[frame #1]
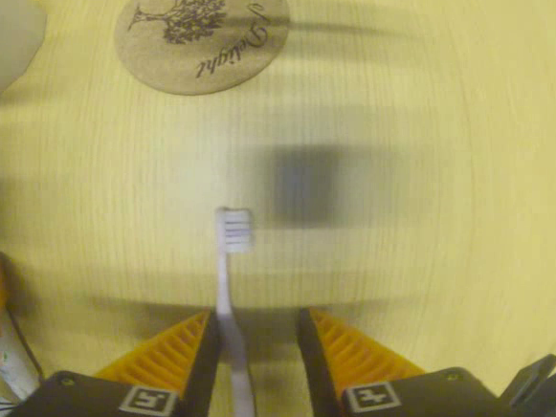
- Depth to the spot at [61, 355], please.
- 13.9 cm
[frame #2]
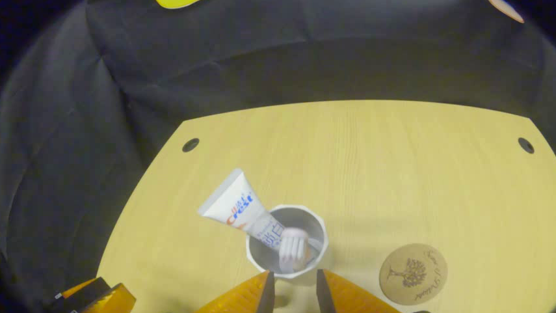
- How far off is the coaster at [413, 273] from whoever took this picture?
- 17.6 cm
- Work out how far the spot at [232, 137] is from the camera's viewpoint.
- 53.0 cm
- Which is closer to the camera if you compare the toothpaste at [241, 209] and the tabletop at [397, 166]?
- the toothpaste
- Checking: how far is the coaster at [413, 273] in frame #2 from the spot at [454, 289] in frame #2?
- 7.2 cm
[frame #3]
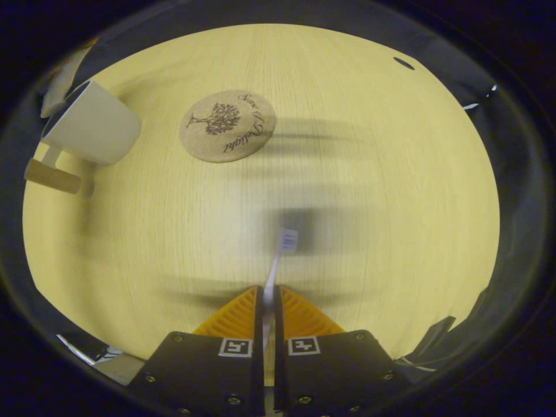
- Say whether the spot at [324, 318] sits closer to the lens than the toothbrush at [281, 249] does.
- yes
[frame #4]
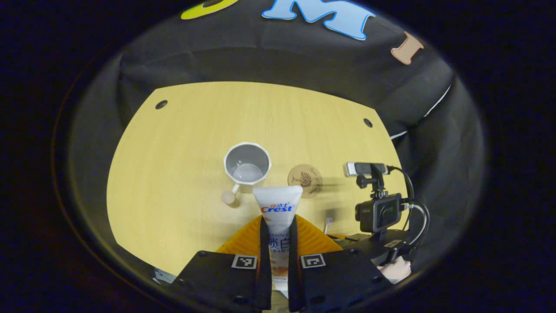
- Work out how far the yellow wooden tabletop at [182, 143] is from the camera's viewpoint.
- 35.2 cm
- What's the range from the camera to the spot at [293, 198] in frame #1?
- 14.2 cm
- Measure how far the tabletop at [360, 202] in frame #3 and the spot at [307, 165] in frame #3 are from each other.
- 5.9 cm
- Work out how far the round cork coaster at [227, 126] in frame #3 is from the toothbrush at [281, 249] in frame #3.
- 13.2 cm
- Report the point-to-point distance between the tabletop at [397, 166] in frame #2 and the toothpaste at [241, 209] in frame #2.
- 28.4 cm
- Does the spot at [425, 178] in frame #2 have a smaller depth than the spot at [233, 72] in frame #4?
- yes
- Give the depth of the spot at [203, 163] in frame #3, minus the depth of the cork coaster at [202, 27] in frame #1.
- 2.5 cm
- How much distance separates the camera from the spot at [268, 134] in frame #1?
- 13.8 cm
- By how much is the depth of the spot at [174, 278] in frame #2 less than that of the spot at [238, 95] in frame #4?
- 20.3 cm
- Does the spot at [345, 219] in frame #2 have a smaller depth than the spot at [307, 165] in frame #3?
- no
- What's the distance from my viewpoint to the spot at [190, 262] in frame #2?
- 29.1 cm
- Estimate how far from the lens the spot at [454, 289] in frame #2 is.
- 13.6 cm
